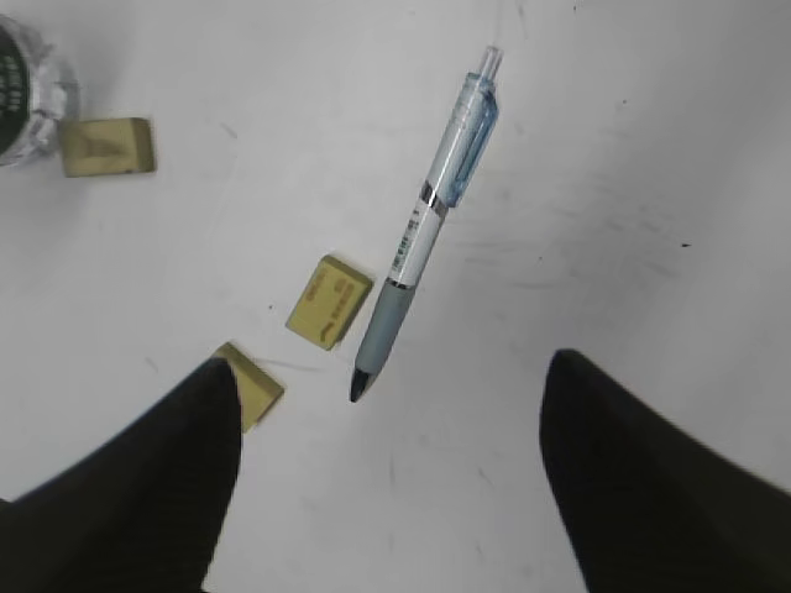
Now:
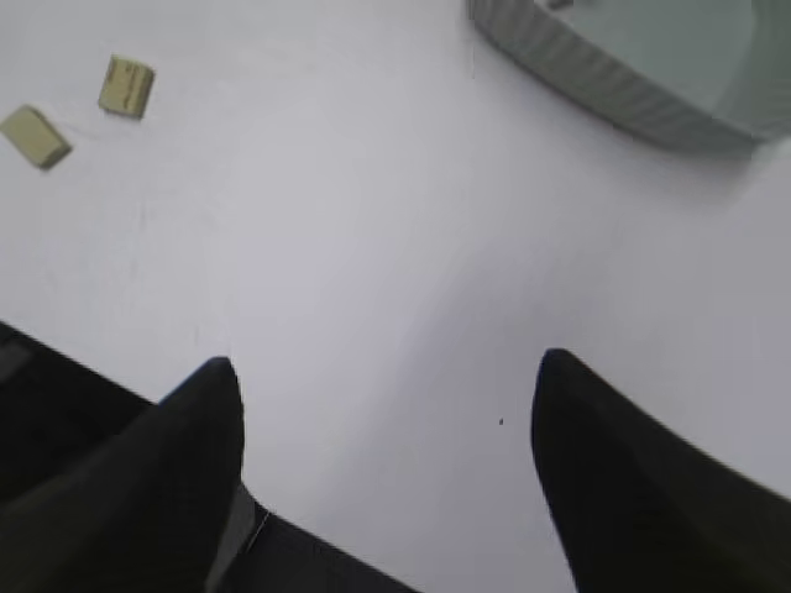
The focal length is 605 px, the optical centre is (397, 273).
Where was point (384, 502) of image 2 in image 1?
out of view
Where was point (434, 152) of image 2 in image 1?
out of view
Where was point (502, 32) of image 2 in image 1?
out of view
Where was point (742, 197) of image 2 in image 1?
out of view
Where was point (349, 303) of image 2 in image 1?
hidden
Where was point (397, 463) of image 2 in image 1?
out of view
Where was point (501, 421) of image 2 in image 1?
out of view
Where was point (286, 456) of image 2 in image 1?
out of view
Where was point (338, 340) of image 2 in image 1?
out of view
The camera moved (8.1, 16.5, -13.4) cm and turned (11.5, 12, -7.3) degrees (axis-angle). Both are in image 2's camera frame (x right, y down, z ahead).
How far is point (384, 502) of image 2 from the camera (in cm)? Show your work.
Same point in image 1: out of view, so can't triangulate
Depth ≈ 37.6 cm
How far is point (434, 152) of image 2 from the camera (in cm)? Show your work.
Same point in image 1: out of view, so can't triangulate
Depth ≈ 37.7 cm
